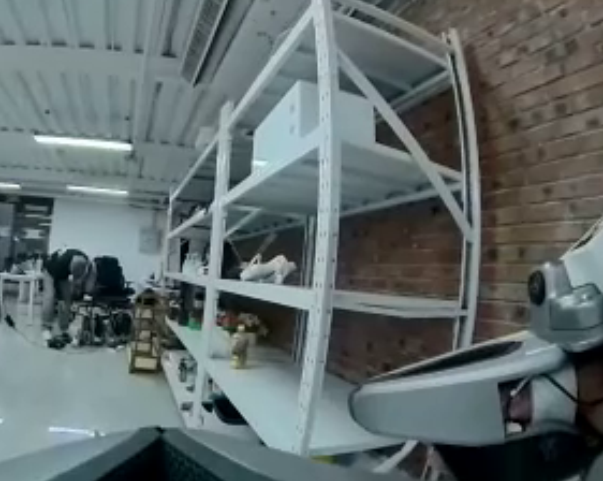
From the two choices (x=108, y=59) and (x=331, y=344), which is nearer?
(x=331, y=344)

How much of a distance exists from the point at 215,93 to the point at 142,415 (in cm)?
315.9

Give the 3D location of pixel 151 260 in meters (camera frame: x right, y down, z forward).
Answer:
(-2.442, 0.317, 4.992)

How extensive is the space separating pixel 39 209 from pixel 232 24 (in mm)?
4205

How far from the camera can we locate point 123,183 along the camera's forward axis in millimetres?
4573

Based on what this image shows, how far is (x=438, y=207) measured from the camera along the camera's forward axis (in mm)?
1385

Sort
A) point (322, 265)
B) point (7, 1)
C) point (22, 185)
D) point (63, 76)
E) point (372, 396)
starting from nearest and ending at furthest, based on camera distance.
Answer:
point (372, 396) → point (322, 265) → point (7, 1) → point (63, 76) → point (22, 185)

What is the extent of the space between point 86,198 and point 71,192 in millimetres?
272

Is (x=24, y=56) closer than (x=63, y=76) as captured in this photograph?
Yes

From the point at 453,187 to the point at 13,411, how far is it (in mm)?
2601

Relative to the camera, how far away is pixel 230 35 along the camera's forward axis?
2116mm

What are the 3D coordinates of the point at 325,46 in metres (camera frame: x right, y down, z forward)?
(0.096, -0.535, 0.895)

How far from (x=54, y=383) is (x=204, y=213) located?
189.9 cm

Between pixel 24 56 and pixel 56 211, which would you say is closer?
pixel 24 56

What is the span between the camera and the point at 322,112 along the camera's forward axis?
882mm

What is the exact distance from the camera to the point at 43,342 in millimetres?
2865

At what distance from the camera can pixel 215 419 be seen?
4.230ft

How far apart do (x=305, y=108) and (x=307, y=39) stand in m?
0.253

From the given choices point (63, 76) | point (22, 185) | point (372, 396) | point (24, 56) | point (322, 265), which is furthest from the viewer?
point (22, 185)

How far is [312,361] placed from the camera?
30.76 inches

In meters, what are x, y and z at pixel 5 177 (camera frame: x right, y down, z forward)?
(-4.411, -1.163, 3.592)

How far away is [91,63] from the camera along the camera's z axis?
2.180 meters

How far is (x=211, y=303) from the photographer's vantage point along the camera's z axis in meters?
1.624
